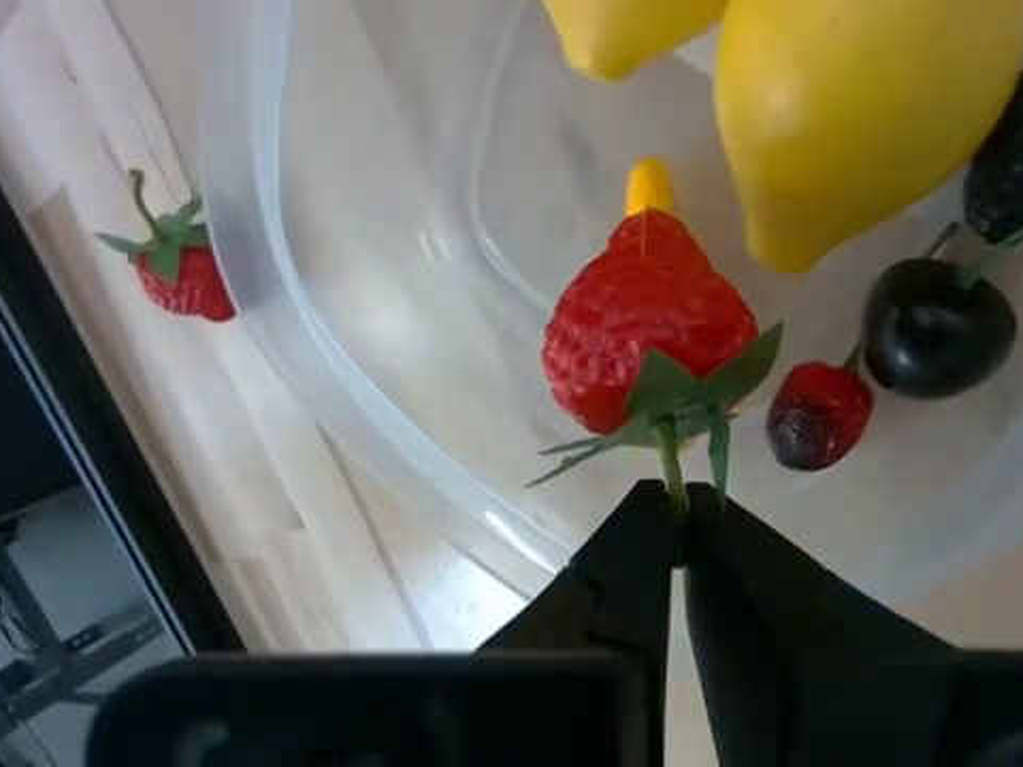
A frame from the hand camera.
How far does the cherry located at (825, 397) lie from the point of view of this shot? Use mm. Measured from the camera, the cherry located at (825, 397) is 129mm away.
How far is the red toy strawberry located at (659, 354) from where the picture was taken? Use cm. The distance between the lens and the red toy strawberry located at (659, 354) is 9.0cm.
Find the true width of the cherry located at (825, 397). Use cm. The real-world width of the cherry located at (825, 397) is close to 2.0cm.
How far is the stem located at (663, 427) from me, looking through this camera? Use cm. Measured from the camera, the stem located at (663, 427) is 9.2cm away.
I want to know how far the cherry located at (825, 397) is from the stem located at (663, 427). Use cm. The estimated distance from the stem located at (663, 427) to the cherry located at (825, 397) is 5.0cm.
